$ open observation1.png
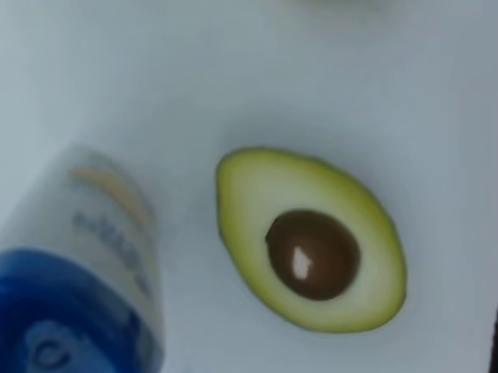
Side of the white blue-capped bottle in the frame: left.
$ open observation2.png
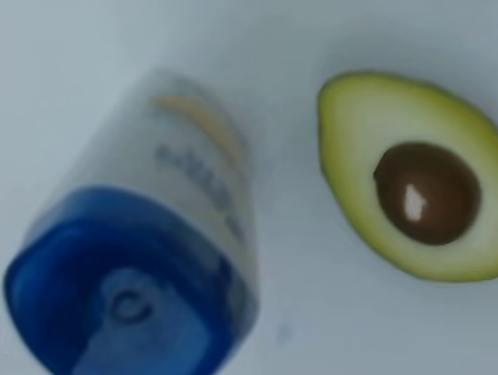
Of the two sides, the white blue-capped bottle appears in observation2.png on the left.
